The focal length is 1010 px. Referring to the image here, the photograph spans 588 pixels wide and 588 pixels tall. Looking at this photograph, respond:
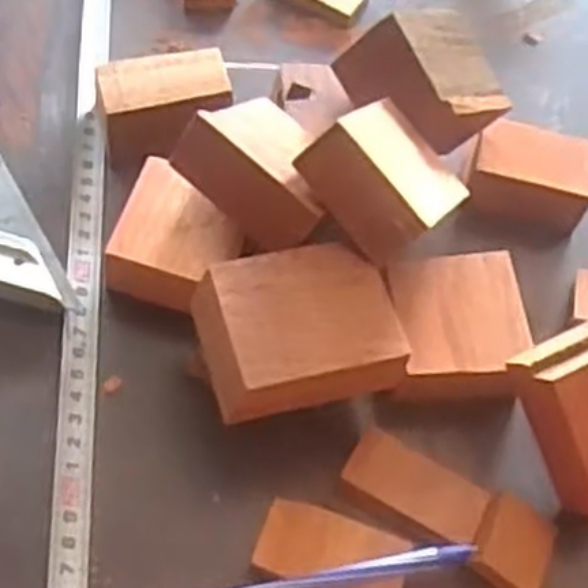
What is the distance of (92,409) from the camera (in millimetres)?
413

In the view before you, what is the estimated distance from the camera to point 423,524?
398 millimetres

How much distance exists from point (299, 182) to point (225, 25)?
0.551 ft

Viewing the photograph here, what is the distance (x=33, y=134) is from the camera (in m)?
0.48

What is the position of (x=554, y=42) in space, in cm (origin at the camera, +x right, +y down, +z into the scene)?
(13.9, -13.5, 55.3)

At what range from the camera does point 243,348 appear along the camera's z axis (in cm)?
37.3

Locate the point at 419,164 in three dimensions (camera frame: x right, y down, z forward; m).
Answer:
(0.050, -0.053, 0.413)

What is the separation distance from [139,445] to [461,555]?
13.1 cm

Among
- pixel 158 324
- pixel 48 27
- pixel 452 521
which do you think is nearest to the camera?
pixel 452 521

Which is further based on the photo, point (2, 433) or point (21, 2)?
point (21, 2)

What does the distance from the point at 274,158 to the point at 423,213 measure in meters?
0.06

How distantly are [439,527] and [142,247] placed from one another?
0.16m

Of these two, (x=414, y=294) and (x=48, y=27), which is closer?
(x=414, y=294)

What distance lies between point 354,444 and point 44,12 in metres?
0.28

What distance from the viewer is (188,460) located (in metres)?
0.41

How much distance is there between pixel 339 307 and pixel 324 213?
0.126 feet

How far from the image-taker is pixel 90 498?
1.293 ft

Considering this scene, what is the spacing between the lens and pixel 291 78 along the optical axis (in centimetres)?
47.6

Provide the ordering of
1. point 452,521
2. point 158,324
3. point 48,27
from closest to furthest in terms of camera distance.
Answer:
point 452,521
point 158,324
point 48,27

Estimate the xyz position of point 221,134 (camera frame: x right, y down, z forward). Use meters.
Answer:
(-0.029, -0.064, 0.400)

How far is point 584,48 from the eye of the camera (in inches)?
21.84

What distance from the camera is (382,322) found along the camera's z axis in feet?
1.27
